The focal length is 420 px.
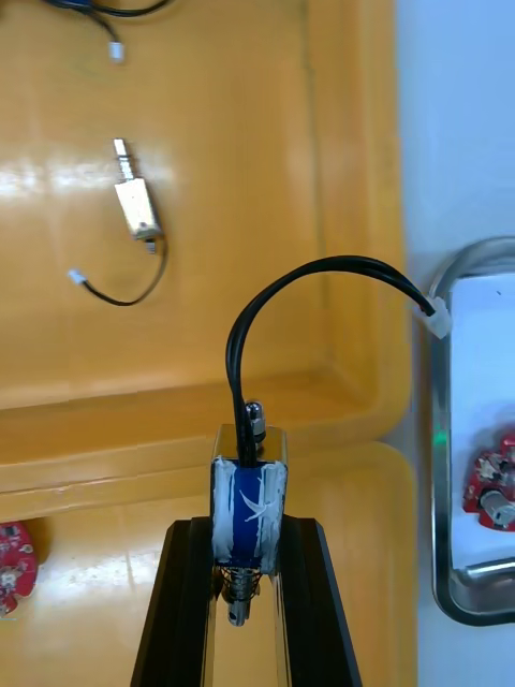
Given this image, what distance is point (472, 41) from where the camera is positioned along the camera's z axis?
9.37 inches

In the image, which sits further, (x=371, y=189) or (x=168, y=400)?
(x=168, y=400)

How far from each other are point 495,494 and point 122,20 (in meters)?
0.363

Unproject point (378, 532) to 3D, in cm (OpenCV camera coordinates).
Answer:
(7.1, 10.9, 22.8)

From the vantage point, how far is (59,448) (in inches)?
7.97

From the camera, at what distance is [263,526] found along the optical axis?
0.090 meters

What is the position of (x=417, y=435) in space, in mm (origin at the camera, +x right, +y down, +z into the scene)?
(115, 69, 283)

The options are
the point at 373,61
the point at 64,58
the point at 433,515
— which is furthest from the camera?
the point at 433,515

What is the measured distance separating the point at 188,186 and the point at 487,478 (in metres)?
0.268

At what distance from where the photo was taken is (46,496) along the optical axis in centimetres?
19.8

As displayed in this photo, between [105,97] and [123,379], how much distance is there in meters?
0.158

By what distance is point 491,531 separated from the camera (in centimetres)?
30.1

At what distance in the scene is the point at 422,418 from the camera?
0.917 feet

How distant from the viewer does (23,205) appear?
0.232m

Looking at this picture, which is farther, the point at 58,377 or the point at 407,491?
the point at 58,377

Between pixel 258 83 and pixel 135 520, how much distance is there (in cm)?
27.5

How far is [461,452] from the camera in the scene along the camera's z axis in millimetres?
286

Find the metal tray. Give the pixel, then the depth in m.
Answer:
(456, 450), 0.285 m
